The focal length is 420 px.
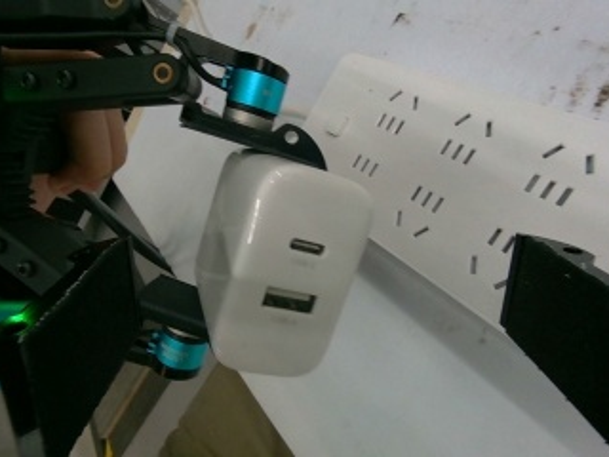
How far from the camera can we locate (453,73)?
24.0cm

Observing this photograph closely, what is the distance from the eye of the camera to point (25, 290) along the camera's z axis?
0.098 m

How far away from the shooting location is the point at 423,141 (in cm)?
20.7

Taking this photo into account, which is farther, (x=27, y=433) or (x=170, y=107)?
(x=170, y=107)

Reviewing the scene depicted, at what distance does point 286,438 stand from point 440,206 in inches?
6.43

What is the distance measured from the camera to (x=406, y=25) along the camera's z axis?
27.1 cm

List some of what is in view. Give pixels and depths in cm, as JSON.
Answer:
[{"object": "white power strip", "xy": [480, 179], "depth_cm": 18.4}]

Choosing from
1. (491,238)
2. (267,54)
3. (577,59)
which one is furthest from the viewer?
(267,54)

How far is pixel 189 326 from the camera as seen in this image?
0.307 ft

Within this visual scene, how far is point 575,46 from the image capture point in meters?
0.202

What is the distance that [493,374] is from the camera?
0.188 meters

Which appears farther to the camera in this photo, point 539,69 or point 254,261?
point 539,69

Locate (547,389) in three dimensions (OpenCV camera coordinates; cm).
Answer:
(9.8, 6.5, 17.4)

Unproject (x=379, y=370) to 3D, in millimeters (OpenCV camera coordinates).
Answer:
(39, 75, 221)

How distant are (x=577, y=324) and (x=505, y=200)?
0.090m

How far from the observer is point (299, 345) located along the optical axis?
0.084 metres

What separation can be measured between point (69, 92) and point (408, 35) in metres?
0.235

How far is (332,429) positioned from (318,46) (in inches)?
10.49
